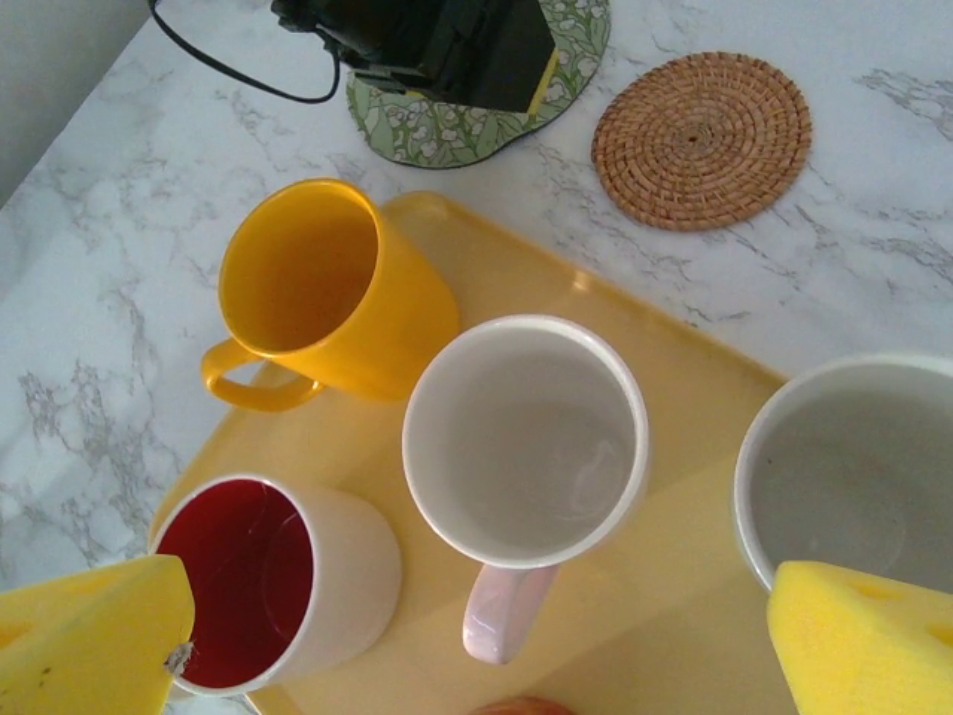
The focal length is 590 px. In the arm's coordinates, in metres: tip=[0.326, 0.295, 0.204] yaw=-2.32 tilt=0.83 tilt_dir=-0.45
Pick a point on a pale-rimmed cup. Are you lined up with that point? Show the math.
Pale-rimmed cup: pixel (856, 478)
Going straight down, the gripper lands at: (610, 584)
Error right in the image: about 0.102 m
Error up in the image: about 0.040 m
Image right, in the arm's axes = (cos(yaw), sin(yaw)) = (cos(-2.32), sin(-2.32)) = (-0.681, -0.732)
Image up, in the arm's axes = (-sin(yaw), cos(yaw)) = (0.732, -0.681)
Move = error right * image right + error up * image up = 0.102 * (-0.681, -0.732) + 0.040 * (0.732, -0.681) = (-0.040, -0.102) m
New position = tip + move = (0.326, 0.295) + (-0.040, -0.102) = (0.286, 0.193) m
Distance to move = sqrt((-0.040)^2 + (-0.102)^2) = 0.110 m
Lined up (within 0.02 m)? 0.110 >= 0.02, so no
